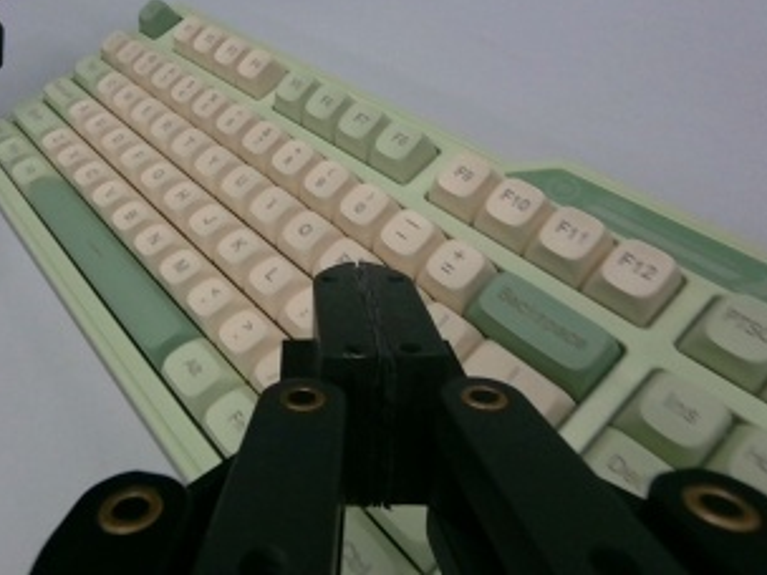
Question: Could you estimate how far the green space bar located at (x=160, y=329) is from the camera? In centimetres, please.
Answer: I'd estimate 17.6 centimetres.

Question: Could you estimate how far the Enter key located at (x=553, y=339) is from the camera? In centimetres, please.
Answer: I'd estimate 13.8 centimetres.

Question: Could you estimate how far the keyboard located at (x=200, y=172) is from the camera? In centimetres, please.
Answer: I'd estimate 21.4 centimetres.

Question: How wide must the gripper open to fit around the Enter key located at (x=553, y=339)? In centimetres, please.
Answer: Just about 1.7 centimetres.

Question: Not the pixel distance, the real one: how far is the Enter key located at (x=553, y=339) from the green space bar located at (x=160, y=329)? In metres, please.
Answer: ~0.116 metres

